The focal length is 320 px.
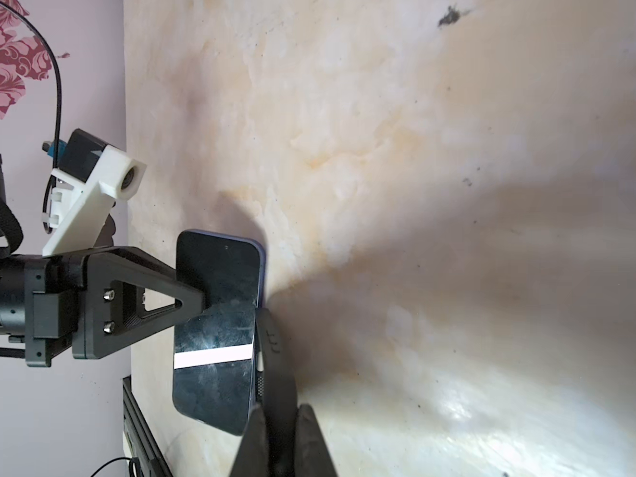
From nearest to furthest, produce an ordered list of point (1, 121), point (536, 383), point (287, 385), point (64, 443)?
1. point (287, 385)
2. point (536, 383)
3. point (1, 121)
4. point (64, 443)

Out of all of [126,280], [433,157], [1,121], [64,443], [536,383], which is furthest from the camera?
[64,443]

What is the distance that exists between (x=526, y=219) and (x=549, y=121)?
0.029 m

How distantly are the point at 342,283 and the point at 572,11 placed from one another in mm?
128

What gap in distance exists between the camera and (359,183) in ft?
0.540

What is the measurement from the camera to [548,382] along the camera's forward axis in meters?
0.114

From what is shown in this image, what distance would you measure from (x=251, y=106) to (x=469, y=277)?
7.09 inches

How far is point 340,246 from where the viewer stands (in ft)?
0.576

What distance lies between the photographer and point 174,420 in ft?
1.258

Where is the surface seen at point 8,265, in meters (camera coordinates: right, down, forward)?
(-0.221, 0.018, 0.206)

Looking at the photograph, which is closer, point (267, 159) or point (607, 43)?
point (607, 43)

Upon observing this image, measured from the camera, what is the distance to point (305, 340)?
0.199 meters

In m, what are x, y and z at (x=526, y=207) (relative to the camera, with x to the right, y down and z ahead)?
(0.068, -0.010, 0.116)

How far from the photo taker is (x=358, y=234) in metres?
0.167

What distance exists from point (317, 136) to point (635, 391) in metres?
0.154

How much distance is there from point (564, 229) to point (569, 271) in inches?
0.49

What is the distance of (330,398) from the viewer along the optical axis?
186mm

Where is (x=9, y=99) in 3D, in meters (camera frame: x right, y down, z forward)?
(-0.480, -0.203, 0.449)

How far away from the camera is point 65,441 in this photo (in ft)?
1.806

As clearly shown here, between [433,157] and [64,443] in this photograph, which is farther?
[64,443]

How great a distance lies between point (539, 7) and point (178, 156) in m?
0.317

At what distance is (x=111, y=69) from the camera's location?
53.9 centimetres

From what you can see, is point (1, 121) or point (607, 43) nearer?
point (607, 43)
